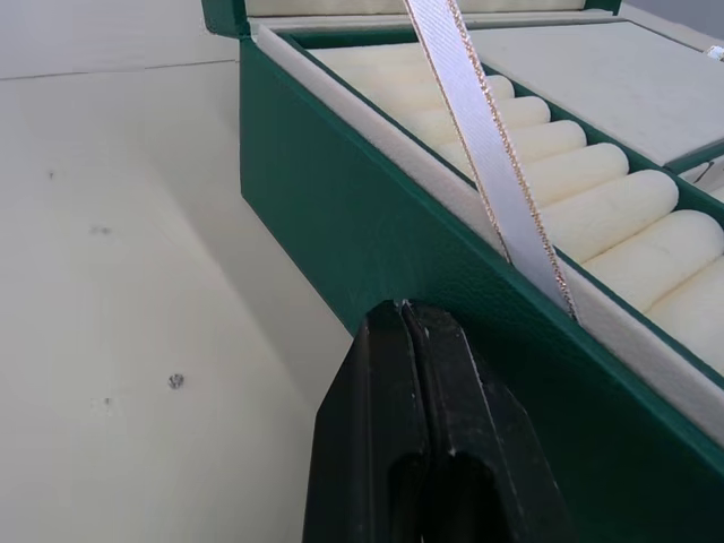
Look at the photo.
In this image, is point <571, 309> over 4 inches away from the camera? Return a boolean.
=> false
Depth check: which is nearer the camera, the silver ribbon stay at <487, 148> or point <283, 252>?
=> the silver ribbon stay at <487, 148>
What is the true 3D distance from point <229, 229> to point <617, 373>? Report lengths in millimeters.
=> 124 millimeters
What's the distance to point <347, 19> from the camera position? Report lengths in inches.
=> 6 inches
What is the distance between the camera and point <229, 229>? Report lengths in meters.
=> 0.15 meters
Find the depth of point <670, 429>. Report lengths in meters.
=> 0.06 meters
